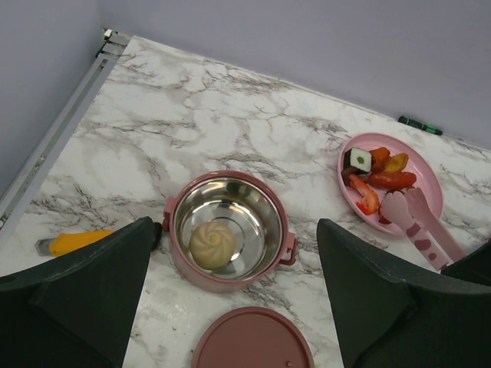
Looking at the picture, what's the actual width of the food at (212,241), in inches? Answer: approximately 2.3 inches
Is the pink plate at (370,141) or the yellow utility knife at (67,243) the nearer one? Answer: the yellow utility knife
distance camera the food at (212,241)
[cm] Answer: approximately 36.9 centimetres
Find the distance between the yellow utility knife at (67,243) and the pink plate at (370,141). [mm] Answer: approximately 510 millimetres
